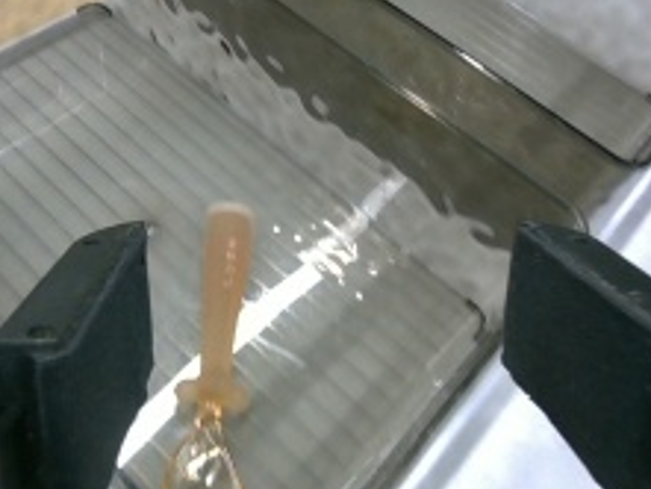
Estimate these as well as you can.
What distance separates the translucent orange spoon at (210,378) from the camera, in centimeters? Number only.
22.7
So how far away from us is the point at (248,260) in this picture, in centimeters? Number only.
25.9
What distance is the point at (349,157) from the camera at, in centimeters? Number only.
27.2
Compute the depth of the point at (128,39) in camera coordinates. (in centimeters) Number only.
31.7
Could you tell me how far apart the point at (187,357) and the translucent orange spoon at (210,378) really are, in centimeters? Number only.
1.6
